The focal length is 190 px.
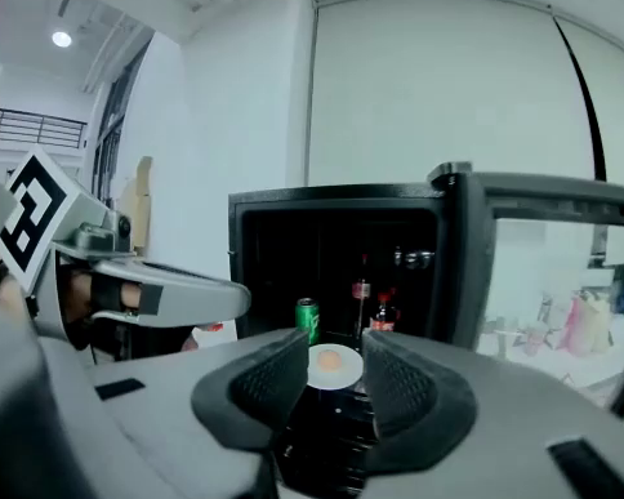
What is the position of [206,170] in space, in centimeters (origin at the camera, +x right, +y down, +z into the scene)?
(-61.9, -44.0, 102.0)

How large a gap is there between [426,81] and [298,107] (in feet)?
2.141

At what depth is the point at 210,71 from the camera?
93.7cm

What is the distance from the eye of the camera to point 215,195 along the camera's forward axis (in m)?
1.011

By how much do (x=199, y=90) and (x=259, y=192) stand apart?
137.2cm

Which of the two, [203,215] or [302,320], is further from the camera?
[203,215]

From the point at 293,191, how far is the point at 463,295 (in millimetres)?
250

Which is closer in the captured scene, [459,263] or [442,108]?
[459,263]

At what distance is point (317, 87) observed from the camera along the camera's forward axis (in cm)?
84.8

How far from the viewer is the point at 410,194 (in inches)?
7.87

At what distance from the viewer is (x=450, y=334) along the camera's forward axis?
6.30 inches

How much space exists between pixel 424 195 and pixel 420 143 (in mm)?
765

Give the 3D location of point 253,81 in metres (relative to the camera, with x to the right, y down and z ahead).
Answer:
(-0.342, -0.882, 0.818)

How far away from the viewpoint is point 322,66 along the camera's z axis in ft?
2.681

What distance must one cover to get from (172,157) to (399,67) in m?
1.533

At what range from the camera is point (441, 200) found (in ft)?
0.589

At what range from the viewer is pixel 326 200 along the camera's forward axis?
0.255 meters

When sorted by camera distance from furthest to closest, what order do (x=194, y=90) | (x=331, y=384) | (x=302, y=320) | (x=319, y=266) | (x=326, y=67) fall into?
(x=194, y=90)
(x=326, y=67)
(x=319, y=266)
(x=302, y=320)
(x=331, y=384)

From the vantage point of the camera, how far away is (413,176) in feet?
2.497

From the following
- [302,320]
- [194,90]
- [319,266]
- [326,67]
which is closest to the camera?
[302,320]

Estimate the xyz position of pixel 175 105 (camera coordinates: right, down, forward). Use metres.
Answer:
(-1.069, -1.049, 1.107)

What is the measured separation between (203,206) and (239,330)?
940 mm

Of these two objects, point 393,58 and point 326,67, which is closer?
point 393,58
